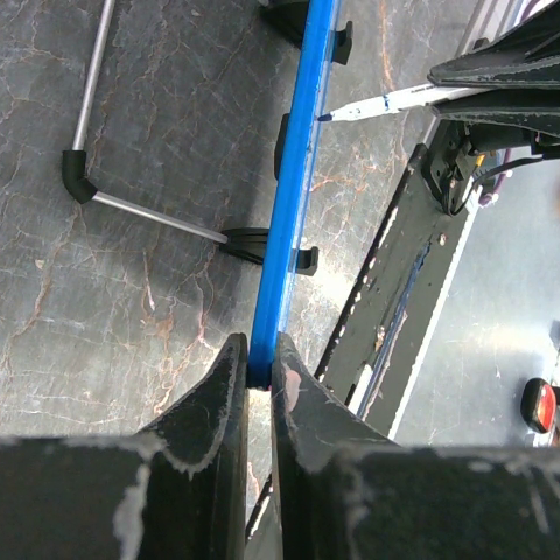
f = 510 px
fingers to the whiteboard located at (295, 175) how far
[cm]
approximately 5.5 centimeters
